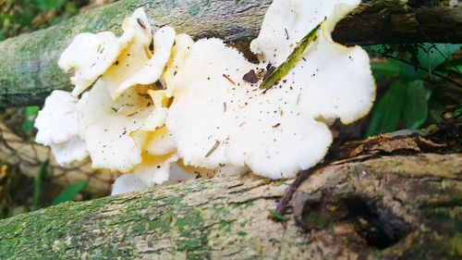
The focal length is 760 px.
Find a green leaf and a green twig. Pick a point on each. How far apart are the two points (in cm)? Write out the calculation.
Green leaf: pixel (387, 110), depth ≈ 58.3 cm
Green twig: pixel (290, 59), depth ≈ 40.4 cm
Gap in the image plane ≈ 9.2 cm
Depth gap = 58.3 − 40.4 = 17.9 cm
Straight-line distance = √(gap in the image plane² + depth gap²) = √(9.2² + 17.9²) = 20.1 cm
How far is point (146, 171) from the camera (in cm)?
44.0
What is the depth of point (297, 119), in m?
0.380
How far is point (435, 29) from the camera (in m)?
0.435
